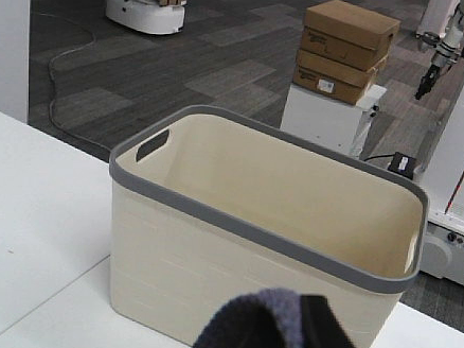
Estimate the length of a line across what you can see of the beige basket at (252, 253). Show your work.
Actual size ≈ 35.9 cm
Edge pixels: (111, 219), (423, 238)
Size in the image = √((423 − 111)² + (238 − 219)²) = 313 px
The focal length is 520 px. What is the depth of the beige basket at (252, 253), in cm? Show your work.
Depth = focal length × actual size / size in the image = 520 × 35.9 / 313 = 59.6 cm
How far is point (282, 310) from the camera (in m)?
0.106
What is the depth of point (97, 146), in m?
2.501
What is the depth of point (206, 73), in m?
3.692
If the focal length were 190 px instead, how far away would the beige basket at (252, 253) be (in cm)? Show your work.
Depth = focal length × actual size / size in the image = 190 × 35.9 / 313 = 21.8 cm
